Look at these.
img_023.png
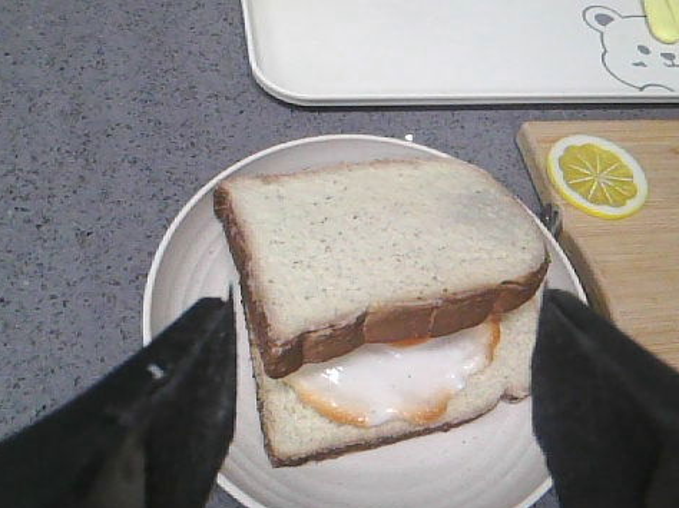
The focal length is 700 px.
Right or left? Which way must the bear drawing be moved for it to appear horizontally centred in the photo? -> Left
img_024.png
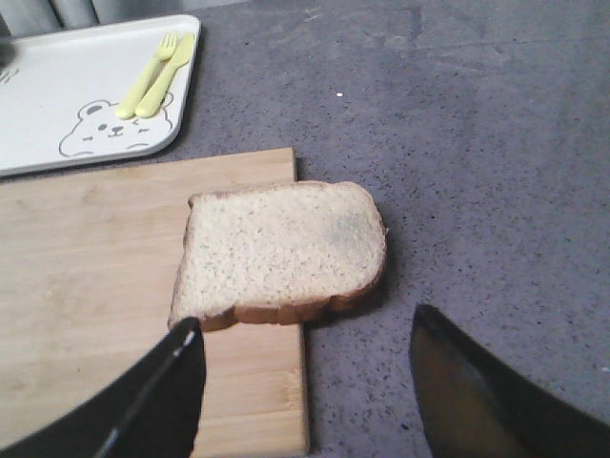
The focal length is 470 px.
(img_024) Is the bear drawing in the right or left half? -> Left
